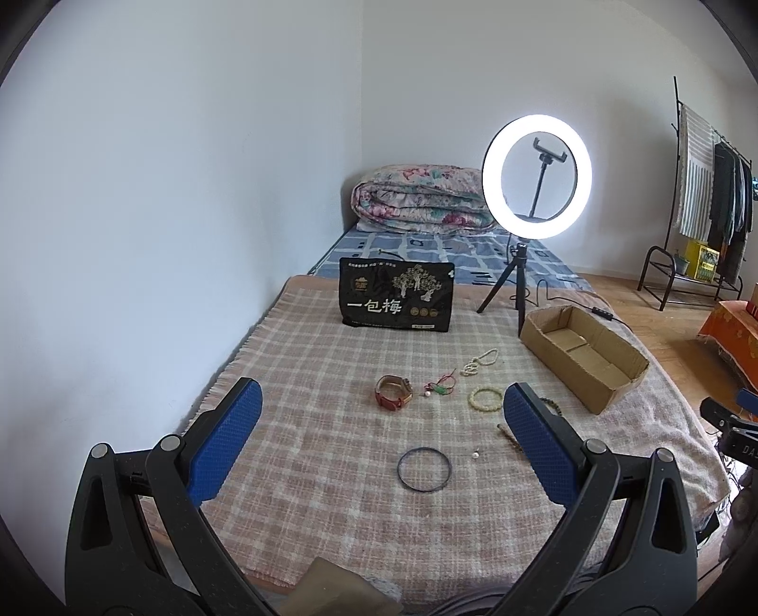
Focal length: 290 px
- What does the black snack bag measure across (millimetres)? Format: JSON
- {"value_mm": 145}
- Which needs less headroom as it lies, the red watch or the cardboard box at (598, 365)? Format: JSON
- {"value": "red watch"}
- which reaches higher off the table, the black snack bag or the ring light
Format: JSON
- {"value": "ring light"}
